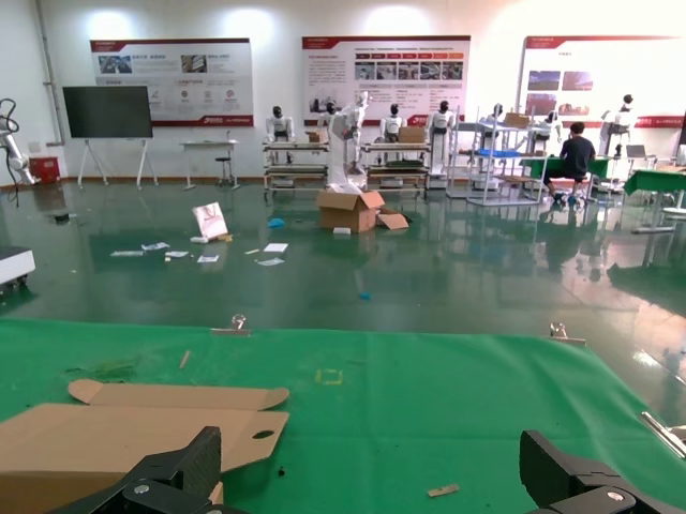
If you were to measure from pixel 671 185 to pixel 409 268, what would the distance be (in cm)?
255.8

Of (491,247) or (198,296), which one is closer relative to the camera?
(198,296)

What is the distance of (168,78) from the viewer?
6.363m

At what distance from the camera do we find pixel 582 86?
6.155 metres

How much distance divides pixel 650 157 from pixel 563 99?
1.517 metres

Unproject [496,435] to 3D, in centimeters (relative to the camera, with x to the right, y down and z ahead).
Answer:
(18.4, 21.4, 50.7)

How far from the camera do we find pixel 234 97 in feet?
21.316

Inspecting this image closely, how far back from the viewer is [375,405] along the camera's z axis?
0.563 meters

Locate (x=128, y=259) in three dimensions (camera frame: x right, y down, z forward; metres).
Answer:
(-1.847, -0.001, 3.551)

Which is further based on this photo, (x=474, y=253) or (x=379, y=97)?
(x=379, y=97)

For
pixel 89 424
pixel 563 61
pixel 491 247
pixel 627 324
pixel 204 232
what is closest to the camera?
pixel 89 424

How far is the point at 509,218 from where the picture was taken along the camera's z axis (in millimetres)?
5551

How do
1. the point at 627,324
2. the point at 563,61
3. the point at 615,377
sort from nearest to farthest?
the point at 615,377 → the point at 627,324 → the point at 563,61

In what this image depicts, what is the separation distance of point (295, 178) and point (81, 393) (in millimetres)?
6252

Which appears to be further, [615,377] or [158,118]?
[158,118]

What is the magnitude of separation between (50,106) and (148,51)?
5.712 ft

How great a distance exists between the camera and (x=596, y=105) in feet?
20.436

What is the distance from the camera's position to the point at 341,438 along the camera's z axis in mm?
501

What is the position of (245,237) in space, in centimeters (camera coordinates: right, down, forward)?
(-102.0, -23.2, 431.9)

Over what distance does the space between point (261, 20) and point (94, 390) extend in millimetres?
6800

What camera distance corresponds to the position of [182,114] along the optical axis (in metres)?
6.541

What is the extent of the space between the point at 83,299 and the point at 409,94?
18.257 ft

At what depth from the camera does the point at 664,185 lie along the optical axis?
152.24 inches
